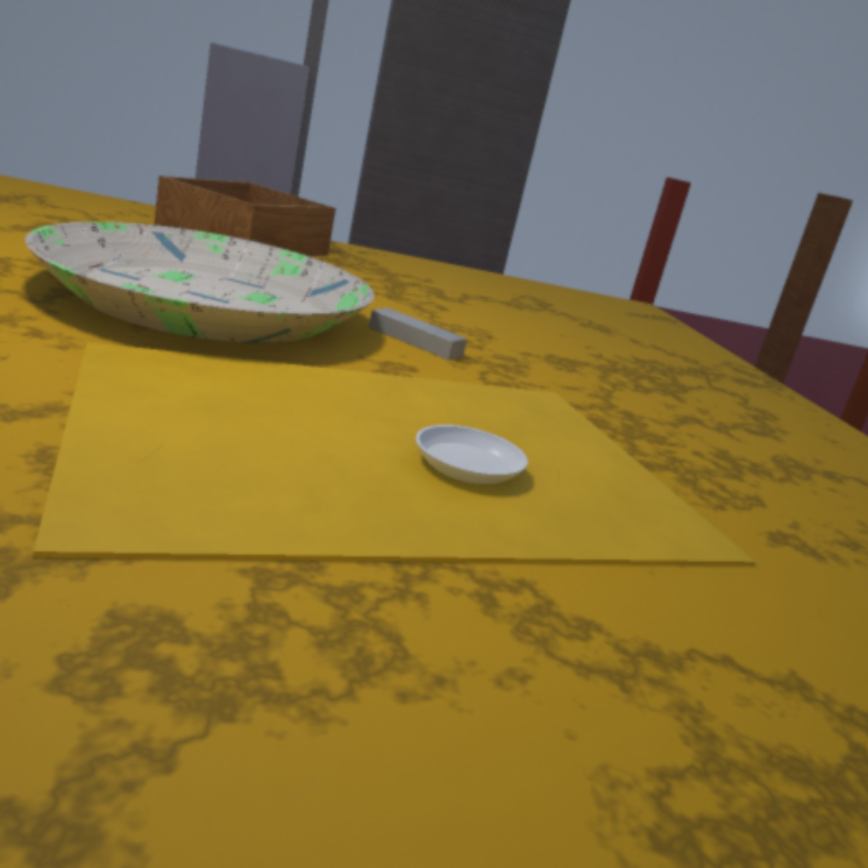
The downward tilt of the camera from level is 21 degrees.
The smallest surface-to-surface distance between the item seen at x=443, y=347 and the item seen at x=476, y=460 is 19.6 cm.
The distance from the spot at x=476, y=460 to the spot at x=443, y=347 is 23.1 cm.
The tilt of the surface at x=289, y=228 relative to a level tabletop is 90 degrees.
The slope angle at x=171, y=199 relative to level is 90 degrees.
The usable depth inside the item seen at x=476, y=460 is 0.9 cm.
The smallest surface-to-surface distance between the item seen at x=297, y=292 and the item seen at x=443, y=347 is 1.8 cm.
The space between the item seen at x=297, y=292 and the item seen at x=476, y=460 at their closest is 15.3 cm.
